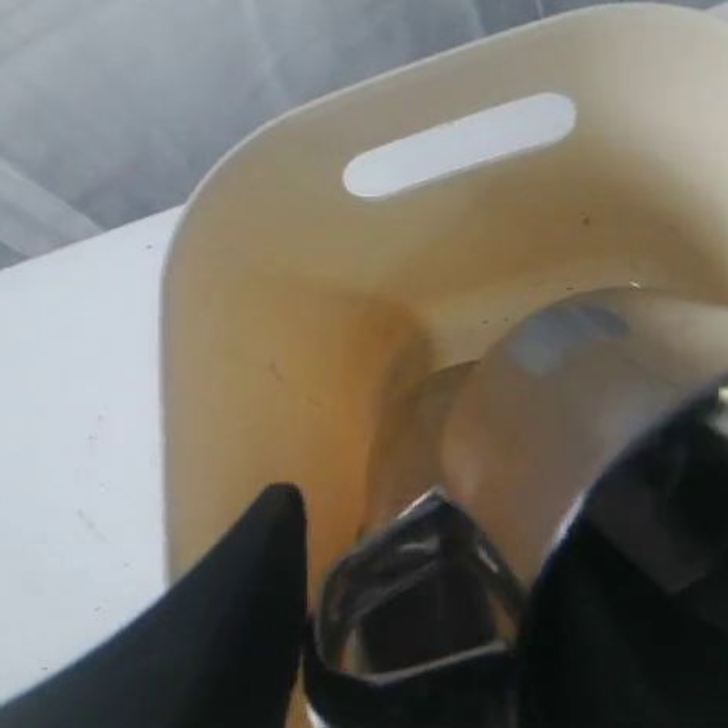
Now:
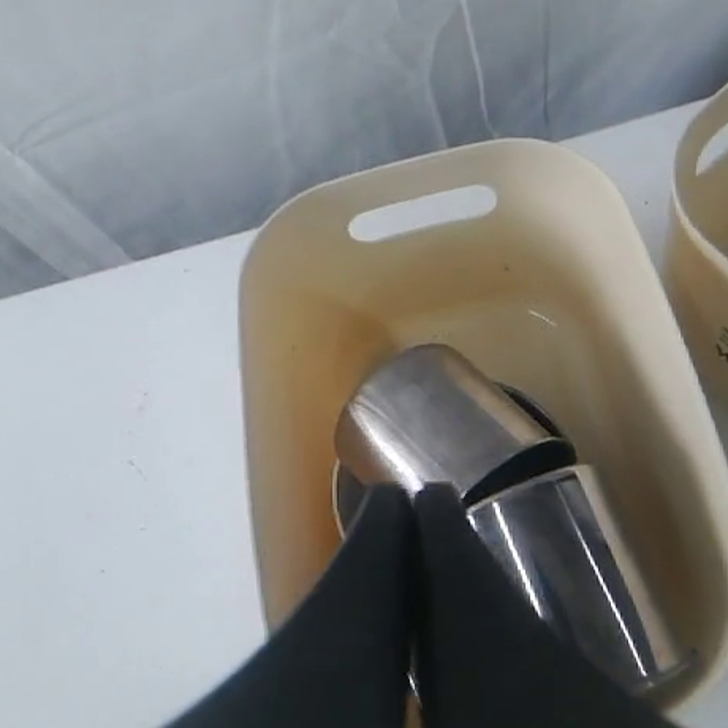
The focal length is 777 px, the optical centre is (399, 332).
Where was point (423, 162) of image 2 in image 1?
[453, 58]
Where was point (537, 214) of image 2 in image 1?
[643, 134]
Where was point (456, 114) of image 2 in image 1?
[499, 4]
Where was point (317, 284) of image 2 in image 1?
[305, 265]
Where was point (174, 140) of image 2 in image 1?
[124, 70]
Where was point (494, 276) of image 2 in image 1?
[570, 232]
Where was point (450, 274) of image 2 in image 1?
[504, 234]
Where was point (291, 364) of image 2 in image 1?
[271, 393]
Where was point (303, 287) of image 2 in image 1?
[282, 272]
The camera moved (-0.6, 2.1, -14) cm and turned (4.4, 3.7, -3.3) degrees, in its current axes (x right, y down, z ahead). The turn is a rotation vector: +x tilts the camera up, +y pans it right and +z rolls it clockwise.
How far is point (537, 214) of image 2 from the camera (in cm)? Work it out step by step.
In image 1: (643, 134)
Lens distortion: small
Without the rotation = (643, 134) rotated by (-4.4, -3.7, 3.3) degrees = (594, 212)
Shift in x = 594 - 537 = 57 px
Pixels from centre = 594 - 399 = 195 px
Depth = (focal length · move right - pixels from centre · move ahead) / shift = (777 · (-0.6) - 195 · (-14)) / 57 = (-466.2 - (-2730)) / 57 = 2263.8 / 57 = 39.7 cm
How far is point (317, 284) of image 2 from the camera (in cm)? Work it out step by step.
In image 1: (305, 265)
Lens distortion: small
Without the rotation = (305, 265) rotated by (-4.4, -3.7, 3.3) degrees = (256, 318)
Shift in x = 256 - 317 = -61 px
Pixels from centre = 256 - 399 = -143 px
Depth = (focal length · move right - pixels from centre · move ahead) / shift = (777 · (-0.6) - (-143) · (-14)) / (-61) = (-466.2 - 2002) / (-61) = -2468.2 / (-61) = 40.5 cm
